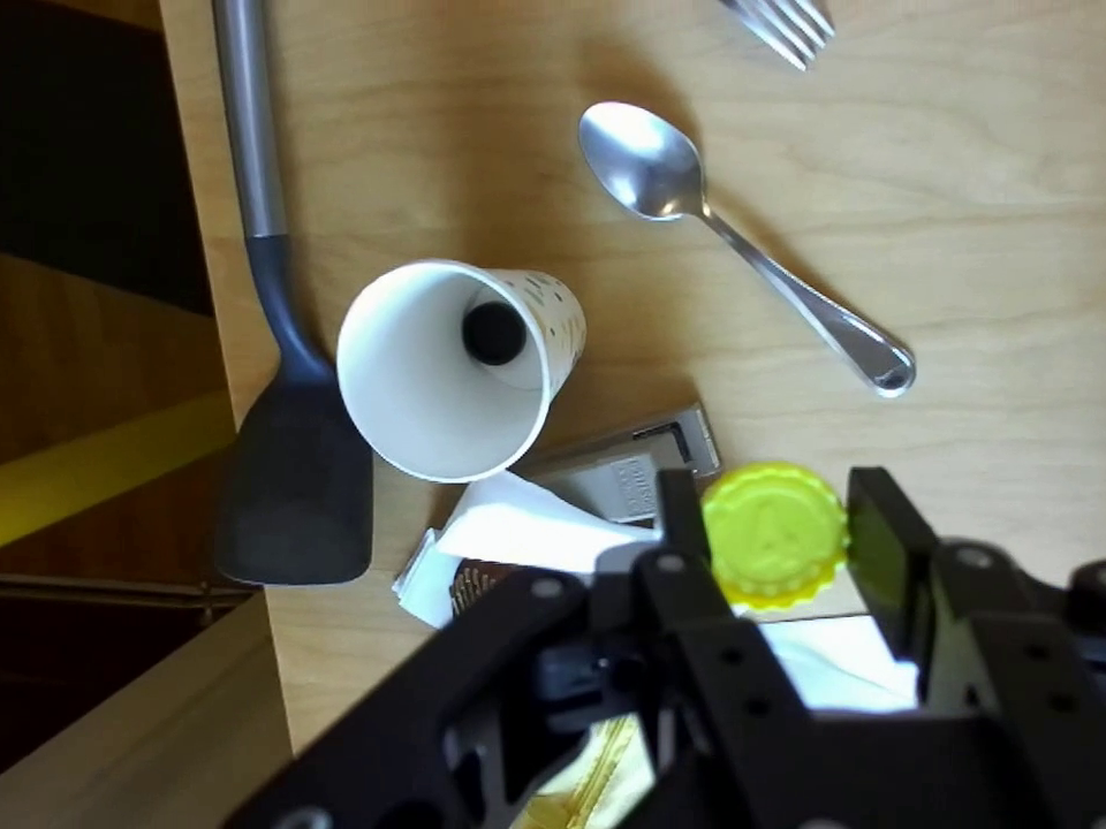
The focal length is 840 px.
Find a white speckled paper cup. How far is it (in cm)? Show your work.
Position in the image: (448, 412)
Opposite edges: (337, 357), (561, 386)
Span in the image = sqrt((561 - 337)**2 + (386 - 357)**2) = 226 px
Real span ~ 9.2 cm
Distance from the camera = focal length * real span / span in the image = 840 * 9.2 / 226 = 34.2 cm
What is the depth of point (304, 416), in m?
0.457
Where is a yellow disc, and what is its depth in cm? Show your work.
Position in the image: (771, 508)
Opposite edges: (765, 463), (790, 606)
Span in the image = sqrt((790 - 765)**2 + (606 - 463)**2) = 145 px
Real span ~ 2.8 cm
Distance from the camera = focal length * real span / span in the image = 840 * 2.8 / 145 = 16.2 cm
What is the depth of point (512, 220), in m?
0.419
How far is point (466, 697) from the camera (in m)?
0.097
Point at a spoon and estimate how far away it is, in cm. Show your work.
Position in the image: (643, 157)
Opposite edges: (583, 114), (914, 378)
Span in the image = sqrt((914 - 583)**2 + (378 - 114)**2) = 423 px
Real span ~ 19.4 cm
Distance from the camera = focal length * real span / span in the image = 840 * 19.4 / 423 = 38.5 cm
